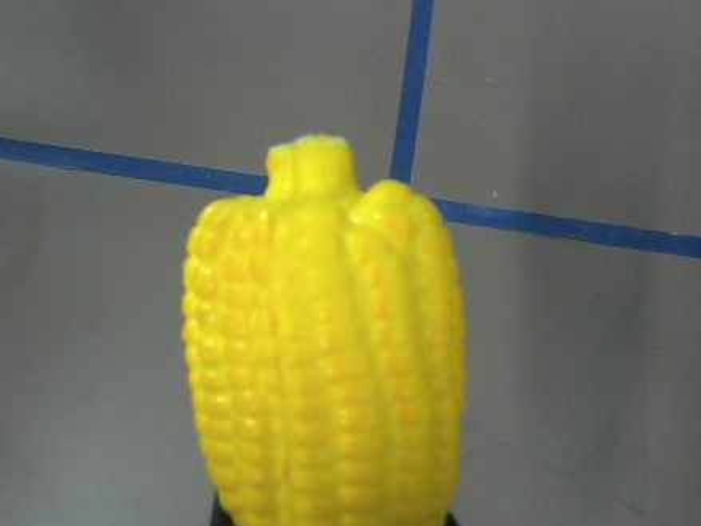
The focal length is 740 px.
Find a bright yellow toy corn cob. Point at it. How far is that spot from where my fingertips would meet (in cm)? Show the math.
Where the fingertips would meet: pixel (326, 521), depth ≈ 16.0 cm
Bright yellow toy corn cob: pixel (324, 400), depth ≈ 11.4 cm
Ahead = object depth - fingertip depth = 11.4 - 16.0 = -4.6 cm
Right of the fingertips ≈ -0.4 cm
Down from the fingertips ≈ -3.5 cm
Straight-line distance = sqrt(ahead^2 + right^2 + down^2) = sqrt((-4.6)^2 + (-0.4)^2 + (-3.5)^2) = 5.8 cm
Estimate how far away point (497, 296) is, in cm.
34.5
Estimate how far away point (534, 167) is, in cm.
34.6
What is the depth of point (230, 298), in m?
0.120
